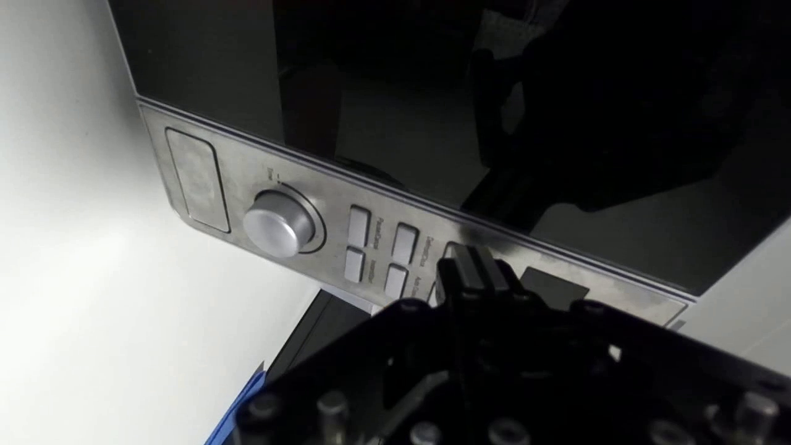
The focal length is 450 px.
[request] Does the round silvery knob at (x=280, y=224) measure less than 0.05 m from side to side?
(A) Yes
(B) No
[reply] A
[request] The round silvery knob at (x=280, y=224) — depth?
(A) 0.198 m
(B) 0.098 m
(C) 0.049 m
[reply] A
